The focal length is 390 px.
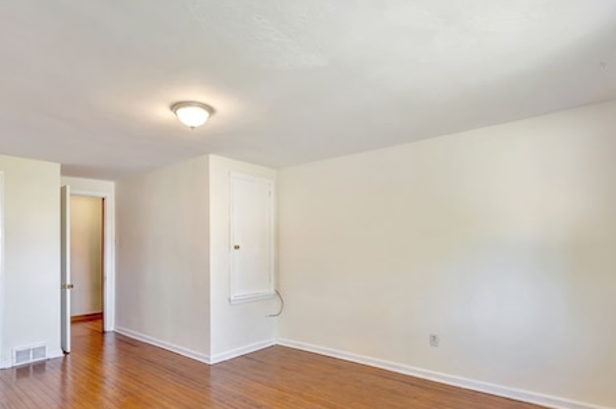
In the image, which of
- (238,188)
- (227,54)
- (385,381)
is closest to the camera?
(227,54)

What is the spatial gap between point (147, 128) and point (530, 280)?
141 inches

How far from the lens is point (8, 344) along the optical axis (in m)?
4.04

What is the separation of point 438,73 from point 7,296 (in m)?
4.85

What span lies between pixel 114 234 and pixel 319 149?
3730 millimetres

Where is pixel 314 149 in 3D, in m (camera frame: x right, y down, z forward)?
(0.05, -0.62, 4.38)

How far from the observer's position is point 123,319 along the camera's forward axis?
224 inches

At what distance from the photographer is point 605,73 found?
2692 mm

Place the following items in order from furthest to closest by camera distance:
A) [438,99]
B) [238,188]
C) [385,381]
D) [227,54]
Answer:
[238,188] → [385,381] → [438,99] → [227,54]

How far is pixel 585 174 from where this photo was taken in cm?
330

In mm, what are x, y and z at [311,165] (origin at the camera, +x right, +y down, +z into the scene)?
(22, -504, 5065)

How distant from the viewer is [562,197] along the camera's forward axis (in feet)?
11.1

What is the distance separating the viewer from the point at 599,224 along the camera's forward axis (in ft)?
10.6

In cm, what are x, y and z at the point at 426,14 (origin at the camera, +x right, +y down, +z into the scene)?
(54, -88, 186)

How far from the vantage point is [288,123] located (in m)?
3.41

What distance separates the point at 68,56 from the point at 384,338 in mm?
3876

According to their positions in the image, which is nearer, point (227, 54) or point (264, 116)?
point (227, 54)

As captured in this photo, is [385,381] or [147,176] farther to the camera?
[147,176]

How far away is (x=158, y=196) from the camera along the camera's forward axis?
5170 millimetres

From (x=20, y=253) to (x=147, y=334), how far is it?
1937 millimetres

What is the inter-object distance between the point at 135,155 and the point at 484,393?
4.33m

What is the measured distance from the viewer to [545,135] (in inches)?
137

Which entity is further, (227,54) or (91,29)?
(227,54)
